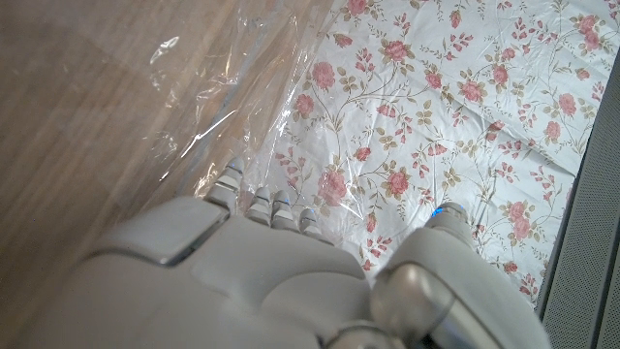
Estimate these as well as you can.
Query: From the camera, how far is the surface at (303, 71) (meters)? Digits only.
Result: 0.558
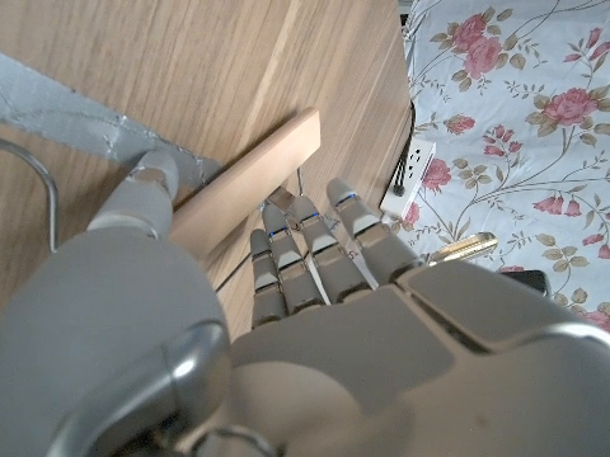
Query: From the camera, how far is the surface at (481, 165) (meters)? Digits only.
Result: 0.585
